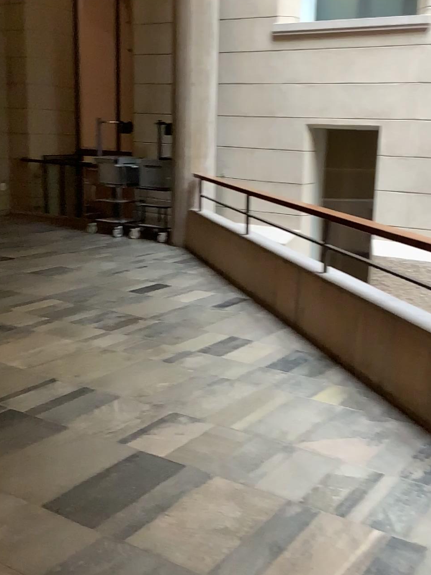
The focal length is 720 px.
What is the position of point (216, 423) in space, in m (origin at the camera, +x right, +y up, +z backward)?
(0.01, -0.70, -3.68)

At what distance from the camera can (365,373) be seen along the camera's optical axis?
4.35m

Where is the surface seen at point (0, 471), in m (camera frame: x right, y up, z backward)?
(-0.92, -0.79, -3.15)

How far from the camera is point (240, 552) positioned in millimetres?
2573

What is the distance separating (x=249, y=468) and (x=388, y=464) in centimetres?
63

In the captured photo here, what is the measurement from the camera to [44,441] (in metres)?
3.46

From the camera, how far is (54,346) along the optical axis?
190 inches

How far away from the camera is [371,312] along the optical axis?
4.28m

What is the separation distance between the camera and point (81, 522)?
9.03 ft

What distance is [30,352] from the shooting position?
470cm

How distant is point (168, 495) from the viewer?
296 centimetres

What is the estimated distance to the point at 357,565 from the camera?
8.19 feet

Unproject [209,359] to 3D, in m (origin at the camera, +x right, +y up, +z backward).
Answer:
(-0.04, -0.47, -4.64)
